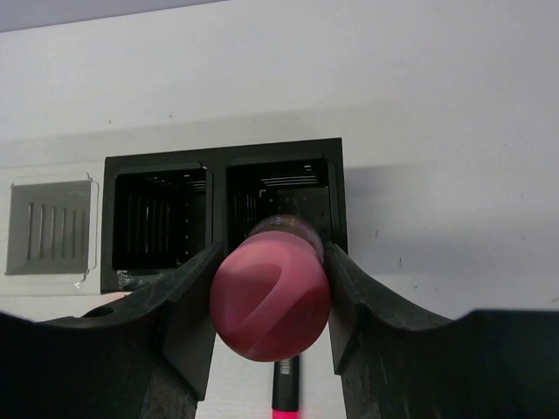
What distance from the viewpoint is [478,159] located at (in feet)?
1.160

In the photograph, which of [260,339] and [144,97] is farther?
[144,97]

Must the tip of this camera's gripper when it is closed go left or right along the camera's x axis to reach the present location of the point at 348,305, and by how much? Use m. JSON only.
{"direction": "right", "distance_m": 0.022}

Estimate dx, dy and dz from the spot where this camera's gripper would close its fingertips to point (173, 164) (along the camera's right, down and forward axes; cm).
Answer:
(-8.1, -5.2, 11.3)

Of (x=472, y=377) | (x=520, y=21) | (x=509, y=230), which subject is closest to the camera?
(x=472, y=377)

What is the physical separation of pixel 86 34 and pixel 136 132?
0.164m

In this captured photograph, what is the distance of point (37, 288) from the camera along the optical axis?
268mm

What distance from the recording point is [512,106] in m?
0.356

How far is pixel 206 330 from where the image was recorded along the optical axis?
116 millimetres

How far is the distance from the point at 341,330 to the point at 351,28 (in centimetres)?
38.7

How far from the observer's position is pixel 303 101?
39.1cm

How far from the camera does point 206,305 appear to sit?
11.6cm

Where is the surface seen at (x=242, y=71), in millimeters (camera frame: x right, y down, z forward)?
(-54, -162, 408)

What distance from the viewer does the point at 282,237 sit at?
12.6 cm

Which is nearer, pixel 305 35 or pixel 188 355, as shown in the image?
pixel 188 355

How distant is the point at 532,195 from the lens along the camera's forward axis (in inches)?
13.40

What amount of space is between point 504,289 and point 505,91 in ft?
0.676

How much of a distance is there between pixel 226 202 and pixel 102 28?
36.4cm

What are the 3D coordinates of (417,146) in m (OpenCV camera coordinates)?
(0.139, -0.065, 0.365)

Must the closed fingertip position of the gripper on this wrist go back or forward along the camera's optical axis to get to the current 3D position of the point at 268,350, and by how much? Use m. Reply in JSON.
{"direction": "back", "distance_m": 0.035}

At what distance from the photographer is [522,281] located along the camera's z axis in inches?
13.02

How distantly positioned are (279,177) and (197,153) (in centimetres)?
7.0

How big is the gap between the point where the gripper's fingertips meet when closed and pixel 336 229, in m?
0.096

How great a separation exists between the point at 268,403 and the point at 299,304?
0.962ft

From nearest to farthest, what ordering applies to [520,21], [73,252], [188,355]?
[188,355]
[73,252]
[520,21]

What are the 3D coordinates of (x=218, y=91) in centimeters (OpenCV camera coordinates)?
(-8.2, -13.9, 40.9)

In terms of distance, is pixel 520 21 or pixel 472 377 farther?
pixel 520 21
